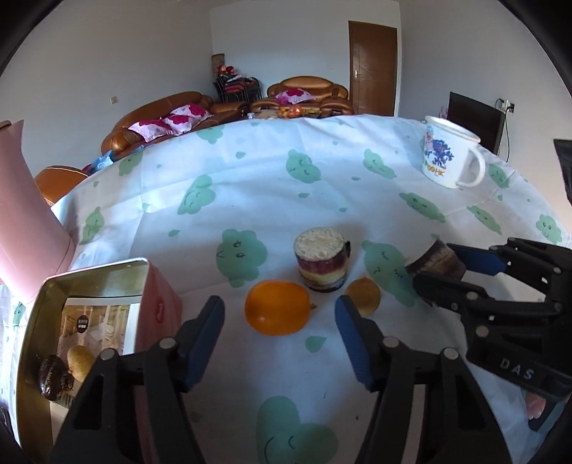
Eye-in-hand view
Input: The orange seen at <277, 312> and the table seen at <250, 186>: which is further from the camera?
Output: table
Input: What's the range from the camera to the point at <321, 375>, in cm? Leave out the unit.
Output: 11.1
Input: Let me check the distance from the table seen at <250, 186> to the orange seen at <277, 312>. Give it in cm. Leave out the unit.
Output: 18.6
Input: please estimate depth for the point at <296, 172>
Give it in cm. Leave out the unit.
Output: 28.5
